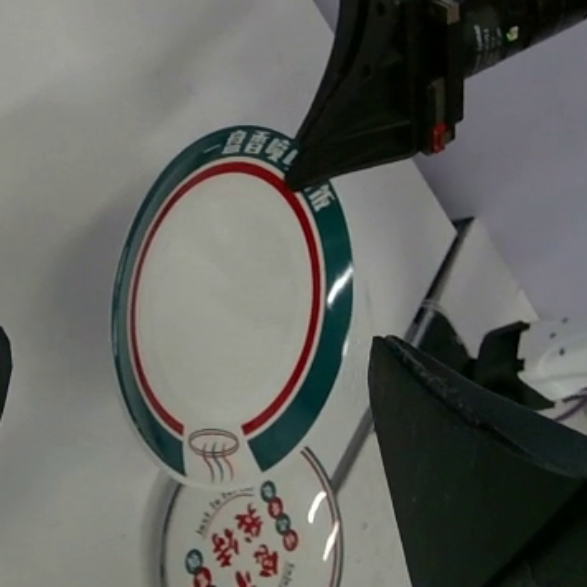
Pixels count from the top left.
left or right of the gripper, the plate seen at 234,305? Answer in a sentence.
=> With the gripper as reference, the plate seen at 234,305 sits to the right.
what's the forward distance to the plate seen at 234,305 from the fingertips along the approach axis
Answer in a sentence.
=> The along-axis distance from the fingertips to the plate seen at 234,305 works out to 147 millimeters.
